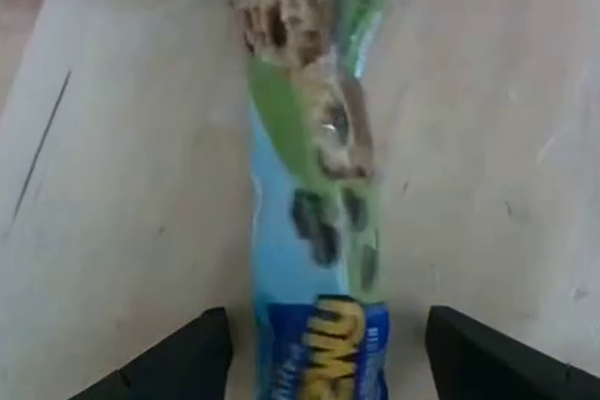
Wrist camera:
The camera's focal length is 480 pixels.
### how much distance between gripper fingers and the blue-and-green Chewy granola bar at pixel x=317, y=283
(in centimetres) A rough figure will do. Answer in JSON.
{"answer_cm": 3}

